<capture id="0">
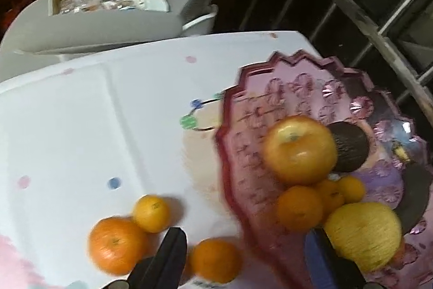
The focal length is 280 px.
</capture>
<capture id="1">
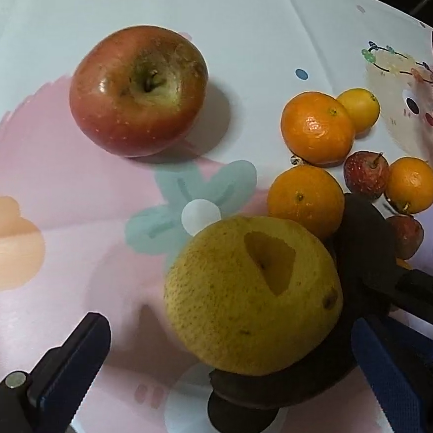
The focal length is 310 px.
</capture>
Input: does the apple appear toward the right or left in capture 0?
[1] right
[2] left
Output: [1]
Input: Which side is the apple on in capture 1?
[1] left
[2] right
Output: [1]
